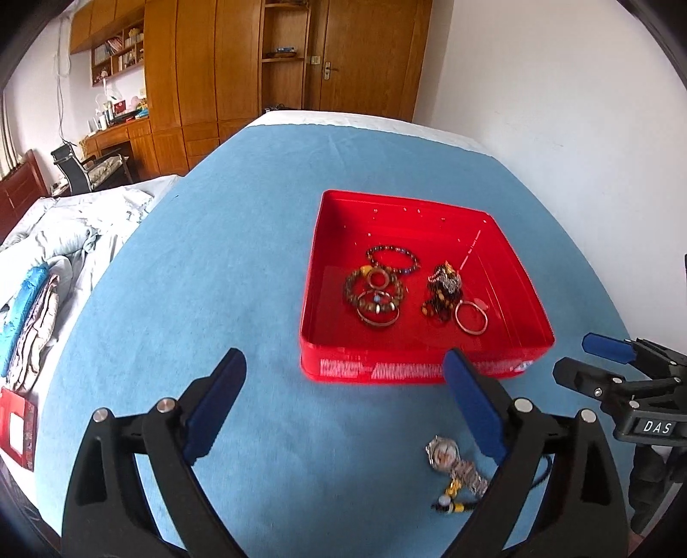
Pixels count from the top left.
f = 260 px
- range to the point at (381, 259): 13.6 inches
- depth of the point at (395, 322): 11.0 inches
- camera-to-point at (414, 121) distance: 84.3 inches
